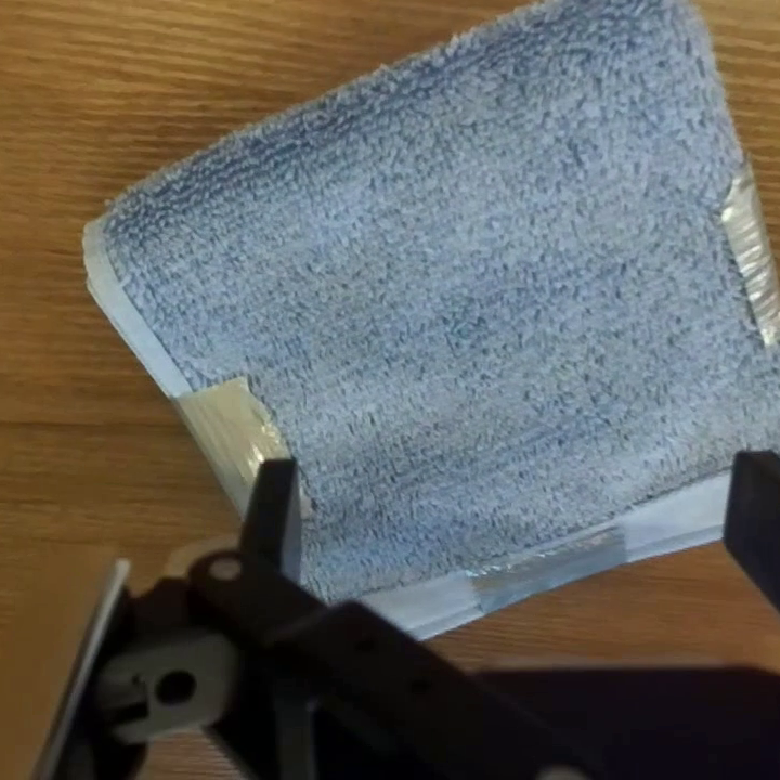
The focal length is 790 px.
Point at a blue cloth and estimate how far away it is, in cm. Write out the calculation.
Pixel: (434, 256)
Edge pixels: (373, 73), (519, 559)
Span in the image = √((519 − 373)² + (559 − 73)²) = 507 px
Real span ≈ 15.2 cm
Distance = focal length × real span ÷ span in the image = 790 × 15.2 ÷ 507 = 23.7 cm
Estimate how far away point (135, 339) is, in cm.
23.4
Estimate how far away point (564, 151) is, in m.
0.201
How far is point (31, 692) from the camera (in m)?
0.089
